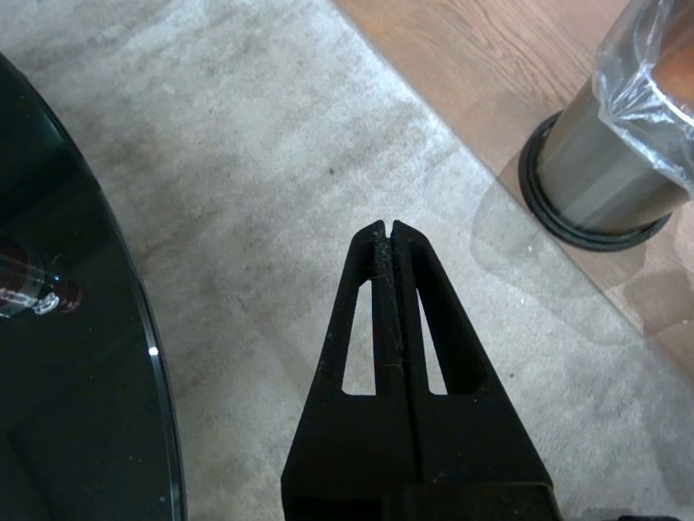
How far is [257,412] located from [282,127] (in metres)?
0.446

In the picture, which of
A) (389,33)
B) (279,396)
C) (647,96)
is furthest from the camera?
(389,33)

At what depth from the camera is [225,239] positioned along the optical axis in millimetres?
774

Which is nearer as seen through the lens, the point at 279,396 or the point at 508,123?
the point at 279,396

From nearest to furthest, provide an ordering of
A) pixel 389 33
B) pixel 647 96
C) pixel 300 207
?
pixel 647 96 < pixel 300 207 < pixel 389 33

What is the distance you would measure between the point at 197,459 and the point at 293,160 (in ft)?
1.531

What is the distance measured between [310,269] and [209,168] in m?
0.234

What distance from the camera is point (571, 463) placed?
67.8 cm

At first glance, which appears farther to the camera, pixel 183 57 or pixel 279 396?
pixel 183 57

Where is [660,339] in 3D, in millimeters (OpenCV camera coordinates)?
(451, 114, 721)

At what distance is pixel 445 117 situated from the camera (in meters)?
0.824

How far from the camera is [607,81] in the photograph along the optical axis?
47.7 centimetres

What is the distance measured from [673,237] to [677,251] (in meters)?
0.023

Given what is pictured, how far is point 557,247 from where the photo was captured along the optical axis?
2.492ft

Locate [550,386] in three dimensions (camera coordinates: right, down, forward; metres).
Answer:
(0.286, 0.178, 0.707)

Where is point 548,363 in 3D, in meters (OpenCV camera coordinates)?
(0.286, 0.147, 0.715)

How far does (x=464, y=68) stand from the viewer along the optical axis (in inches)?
33.47

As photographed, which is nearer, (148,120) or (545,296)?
(545,296)

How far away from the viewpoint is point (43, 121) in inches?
11.98

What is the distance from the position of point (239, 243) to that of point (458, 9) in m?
0.557

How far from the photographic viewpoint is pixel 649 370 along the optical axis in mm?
710

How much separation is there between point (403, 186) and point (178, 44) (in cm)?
46.4

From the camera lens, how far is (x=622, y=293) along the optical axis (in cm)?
74.0
